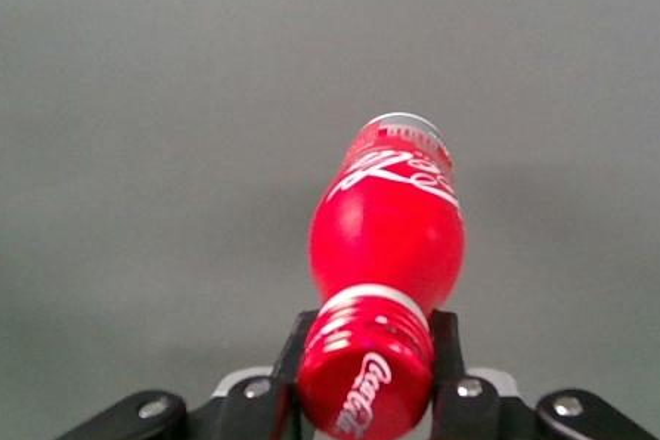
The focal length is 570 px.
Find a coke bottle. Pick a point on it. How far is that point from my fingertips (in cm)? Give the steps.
Where the fingertips would meet: at (369, 344), depth: about 15.5 cm
Coke bottle: at (387, 229), depth: about 16.6 cm
Ahead = object depth - fingertip depth = 16.6 - 15.5 = 1.1 cm
Right of the fingertips: about 0.5 cm
Down from the fingertips: about -3.0 cm
Total distance = sqrt(ahead^2 + right^2 + down^2) = sqrt(1.1^2 + 0.5^2 + (-3.0)^2) = 3.2 cm
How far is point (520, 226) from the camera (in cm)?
43.3
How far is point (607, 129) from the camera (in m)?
0.416
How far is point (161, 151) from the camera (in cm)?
42.4
